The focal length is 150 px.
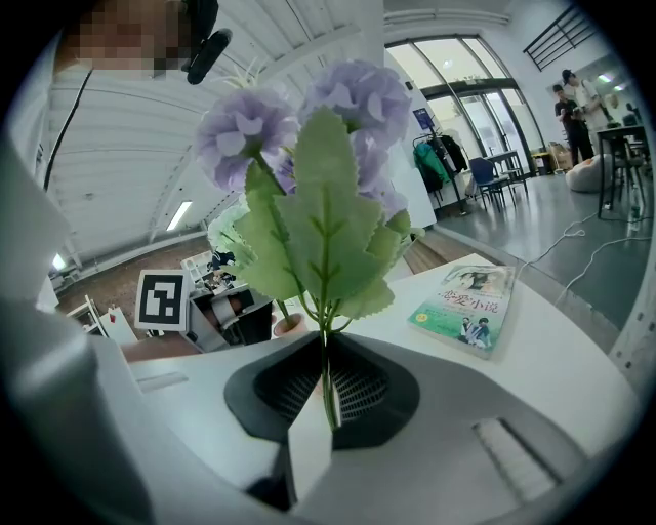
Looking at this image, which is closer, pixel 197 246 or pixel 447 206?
pixel 447 206

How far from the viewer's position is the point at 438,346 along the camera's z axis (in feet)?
0.657

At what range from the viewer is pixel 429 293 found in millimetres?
322

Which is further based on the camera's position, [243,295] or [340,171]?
[243,295]

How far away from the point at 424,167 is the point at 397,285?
2911 millimetres

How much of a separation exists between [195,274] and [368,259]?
182.91 inches

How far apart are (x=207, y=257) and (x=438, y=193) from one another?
555.0 centimetres

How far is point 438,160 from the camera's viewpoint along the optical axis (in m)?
2.059

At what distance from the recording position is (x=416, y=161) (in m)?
2.272

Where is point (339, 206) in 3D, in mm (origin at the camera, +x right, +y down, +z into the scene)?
(6, -27, 76)

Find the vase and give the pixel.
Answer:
(290, 326)

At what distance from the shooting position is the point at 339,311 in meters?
0.096

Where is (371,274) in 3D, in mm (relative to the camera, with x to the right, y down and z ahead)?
(25, 8, 87)

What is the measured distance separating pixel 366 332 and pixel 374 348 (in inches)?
10.53

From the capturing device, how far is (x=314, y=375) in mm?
92

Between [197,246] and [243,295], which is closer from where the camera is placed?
[243,295]

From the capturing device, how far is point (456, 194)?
2278mm

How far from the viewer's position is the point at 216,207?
11.731 ft
